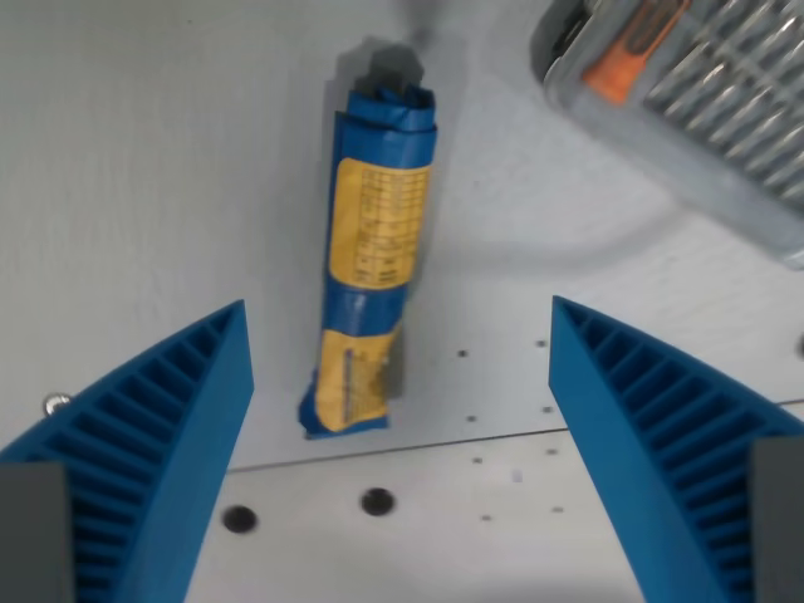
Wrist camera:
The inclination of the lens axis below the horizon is 63 degrees.
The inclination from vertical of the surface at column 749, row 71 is 88 degrees.
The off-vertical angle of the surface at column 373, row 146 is 67 degrees.
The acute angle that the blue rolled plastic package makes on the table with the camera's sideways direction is 82 degrees.
